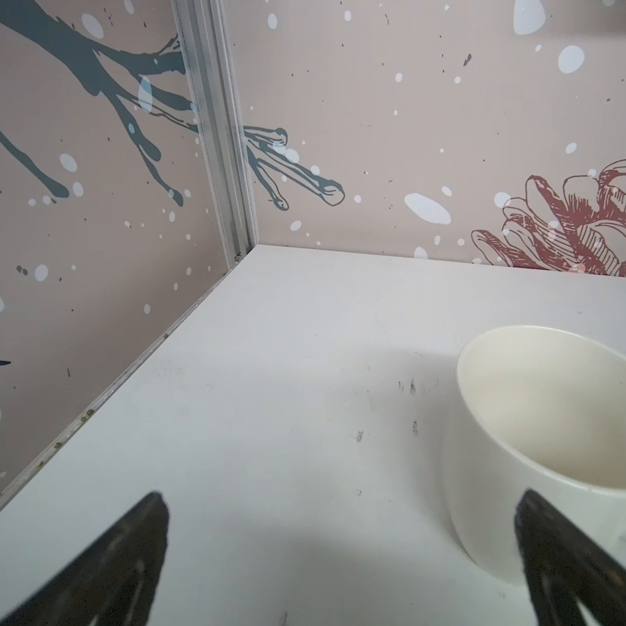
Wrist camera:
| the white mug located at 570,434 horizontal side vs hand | Right |
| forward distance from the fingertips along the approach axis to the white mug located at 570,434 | 2.7 in |
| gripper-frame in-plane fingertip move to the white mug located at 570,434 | Right by 4.7 in / down by 1.8 in |
